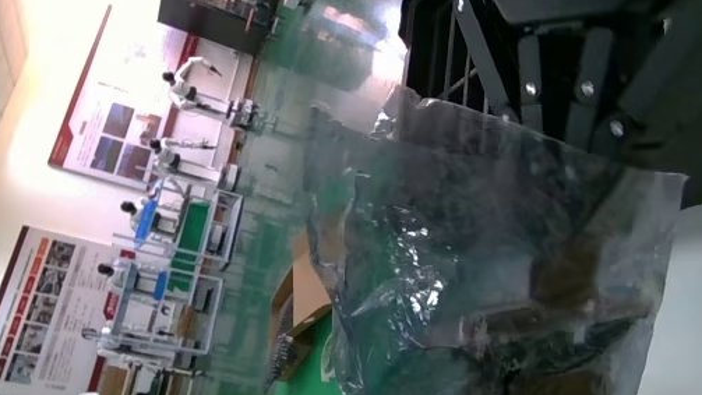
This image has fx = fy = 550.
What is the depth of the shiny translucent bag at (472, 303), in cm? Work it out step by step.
Real size ~ 12.6 cm
Endpoints: (312, 256), (645, 354)
Size in the image = sqrt((645 - 312)**2 + (354 - 256)**2) = 347 px
Distance from the camera = focal length * real size / size in the image = 550 * 12.6 / 347 = 20.0 cm
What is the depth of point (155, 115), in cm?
762.0
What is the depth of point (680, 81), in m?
0.182
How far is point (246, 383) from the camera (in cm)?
447.6
